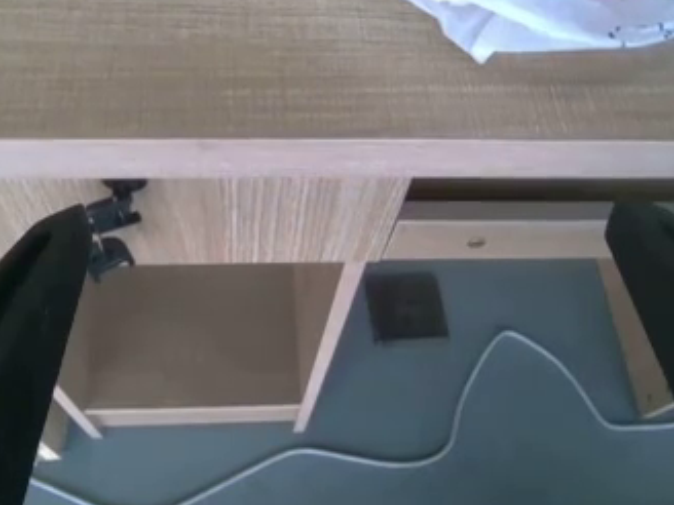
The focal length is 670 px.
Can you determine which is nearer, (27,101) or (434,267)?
(27,101)

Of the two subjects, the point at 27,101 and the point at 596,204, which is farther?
the point at 596,204

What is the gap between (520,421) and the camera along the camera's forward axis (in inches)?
38.12

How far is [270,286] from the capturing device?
86.4 centimetres

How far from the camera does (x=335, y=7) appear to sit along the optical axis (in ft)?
1.06

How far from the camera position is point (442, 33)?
12.72 inches

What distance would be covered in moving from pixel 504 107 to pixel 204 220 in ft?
0.53

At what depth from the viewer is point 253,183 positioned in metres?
0.33

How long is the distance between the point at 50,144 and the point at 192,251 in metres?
0.14

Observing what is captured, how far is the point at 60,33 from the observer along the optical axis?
29.1 cm

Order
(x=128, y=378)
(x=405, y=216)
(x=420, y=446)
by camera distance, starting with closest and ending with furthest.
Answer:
(x=405, y=216)
(x=128, y=378)
(x=420, y=446)

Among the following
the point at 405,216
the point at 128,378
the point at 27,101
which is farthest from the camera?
the point at 128,378

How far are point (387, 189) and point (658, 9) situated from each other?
14.8cm

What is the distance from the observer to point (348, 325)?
3.313 ft

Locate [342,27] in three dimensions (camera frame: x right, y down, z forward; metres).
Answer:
(0.002, -0.105, 0.317)

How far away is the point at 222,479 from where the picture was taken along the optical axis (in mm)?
870

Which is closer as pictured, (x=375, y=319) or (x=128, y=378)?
(x=128, y=378)

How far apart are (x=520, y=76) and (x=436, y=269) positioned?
75.7 cm

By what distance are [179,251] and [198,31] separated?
136 mm

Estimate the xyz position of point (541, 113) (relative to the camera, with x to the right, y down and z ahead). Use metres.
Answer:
(0.090, -0.062, 0.307)

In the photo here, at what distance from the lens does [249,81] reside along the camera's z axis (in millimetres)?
293

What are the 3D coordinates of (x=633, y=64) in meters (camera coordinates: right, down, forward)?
(0.140, -0.089, 0.330)

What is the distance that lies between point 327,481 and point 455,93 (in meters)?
0.70
